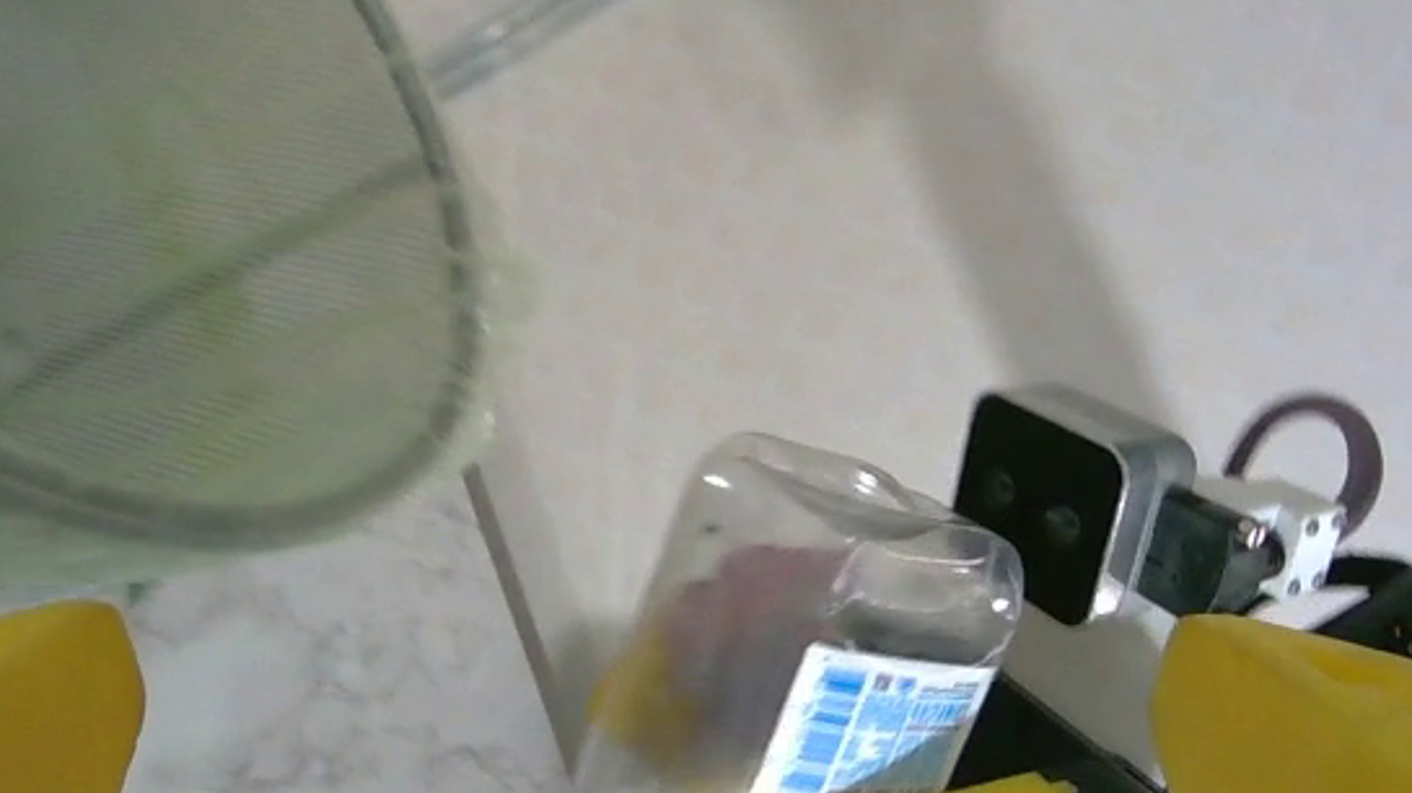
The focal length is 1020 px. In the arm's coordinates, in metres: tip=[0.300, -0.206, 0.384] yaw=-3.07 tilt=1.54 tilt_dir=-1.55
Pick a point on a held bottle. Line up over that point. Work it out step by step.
Held bottle: at (845, 638)
Spot straight below the gripper: below the picture
Gap right in the picture ≈ 0.063 m
Gap up in the picture ≈ 0.050 m
Picture right, in the arm's axes = (cos(yaw), sin(yaw)) = (cos(-3.07), sin(-3.07)) = (-0.997, -0.072)
Picture up, in the arm's axes = (-sin(yaw), cos(yaw)) = (0.072, -0.997)
Move = gap right × picture right + gap up × picture up = 0.063 × (-0.997, -0.072) + 0.050 × (0.072, -0.997) = (-0.059, -0.054) m
Target = tip + move = (0.300, -0.206) + (-0.059, -0.054) = (0.241, -0.260) m
Distance to move = √((-0.059)² + (-0.054)²) = 0.080 m
Lined up before moving (within 0.02 m)? 0.080 ≥ 0.02, so no
